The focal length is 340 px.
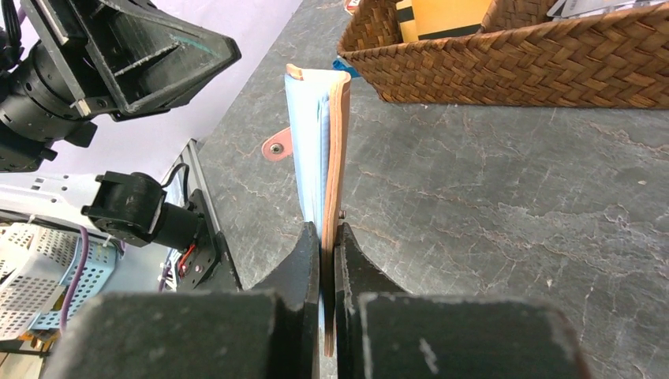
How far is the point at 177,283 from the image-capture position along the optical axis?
51.2cm

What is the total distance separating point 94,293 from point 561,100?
0.912 m

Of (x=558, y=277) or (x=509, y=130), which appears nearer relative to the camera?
(x=558, y=277)

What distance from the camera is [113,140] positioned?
0.703m

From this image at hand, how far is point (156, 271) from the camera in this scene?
1.975 ft

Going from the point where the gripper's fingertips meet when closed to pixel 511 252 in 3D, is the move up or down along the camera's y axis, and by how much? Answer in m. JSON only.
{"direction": "down", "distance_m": 0.024}

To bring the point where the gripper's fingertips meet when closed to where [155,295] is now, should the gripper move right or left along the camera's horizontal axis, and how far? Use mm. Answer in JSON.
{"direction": "left", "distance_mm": 16}

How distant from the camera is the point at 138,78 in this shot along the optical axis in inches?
8.86

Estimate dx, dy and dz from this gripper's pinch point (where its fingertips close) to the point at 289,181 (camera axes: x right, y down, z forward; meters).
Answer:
(-0.053, -0.029, 0.283)

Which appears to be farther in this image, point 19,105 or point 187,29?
point 19,105

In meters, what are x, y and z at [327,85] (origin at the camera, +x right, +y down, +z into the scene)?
(-0.002, -0.031, 0.102)

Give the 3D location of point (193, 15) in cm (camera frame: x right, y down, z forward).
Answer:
(-26.8, -33.8, 65.2)

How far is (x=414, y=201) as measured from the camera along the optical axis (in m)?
0.291

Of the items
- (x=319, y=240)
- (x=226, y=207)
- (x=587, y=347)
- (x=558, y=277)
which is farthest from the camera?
(x=226, y=207)

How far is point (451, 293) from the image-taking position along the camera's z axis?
23.8cm

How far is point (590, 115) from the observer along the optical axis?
22.3 centimetres

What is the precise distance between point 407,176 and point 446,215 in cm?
5.6

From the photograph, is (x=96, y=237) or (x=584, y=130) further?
(x=96, y=237)

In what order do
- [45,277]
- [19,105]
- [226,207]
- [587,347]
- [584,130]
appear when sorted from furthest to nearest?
[45,277] > [226,207] > [19,105] > [584,130] > [587,347]

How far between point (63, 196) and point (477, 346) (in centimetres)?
52.3

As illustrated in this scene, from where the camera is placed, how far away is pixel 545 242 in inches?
8.32

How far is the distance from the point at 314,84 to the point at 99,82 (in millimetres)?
196

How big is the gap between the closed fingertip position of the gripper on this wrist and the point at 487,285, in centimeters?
13.6

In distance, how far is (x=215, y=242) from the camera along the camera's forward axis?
1.606ft

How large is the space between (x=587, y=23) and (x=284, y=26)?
0.645 meters

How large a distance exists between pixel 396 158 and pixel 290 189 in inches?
5.99

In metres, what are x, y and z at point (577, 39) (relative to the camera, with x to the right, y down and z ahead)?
(0.130, -0.080, 0.179)
